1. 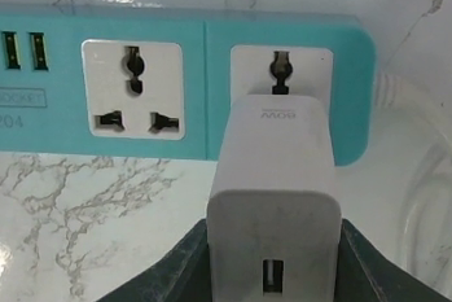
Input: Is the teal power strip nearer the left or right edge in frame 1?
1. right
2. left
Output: 2
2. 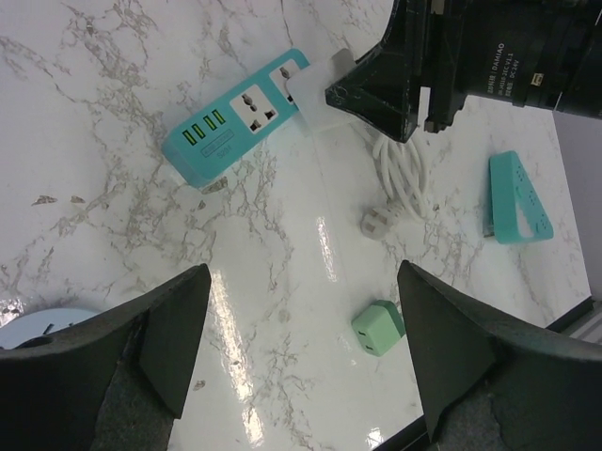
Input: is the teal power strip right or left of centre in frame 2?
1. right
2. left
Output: 2
